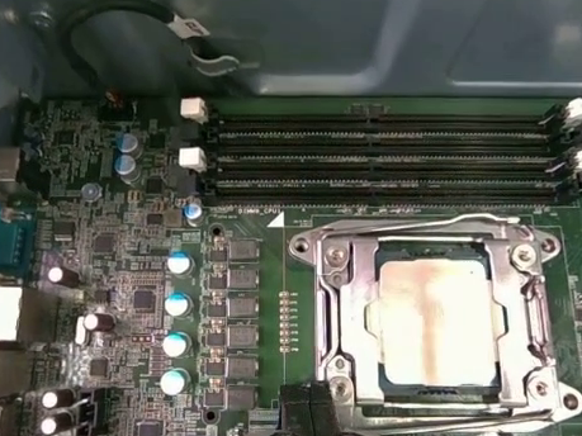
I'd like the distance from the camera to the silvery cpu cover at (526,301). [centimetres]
18.3 cm
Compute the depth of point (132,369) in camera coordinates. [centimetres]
17.8 cm
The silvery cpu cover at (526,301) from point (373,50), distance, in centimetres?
10.6 cm
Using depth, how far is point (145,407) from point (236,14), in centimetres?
13.8 cm
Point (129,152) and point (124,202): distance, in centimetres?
1.9 cm
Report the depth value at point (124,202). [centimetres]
19.3 cm
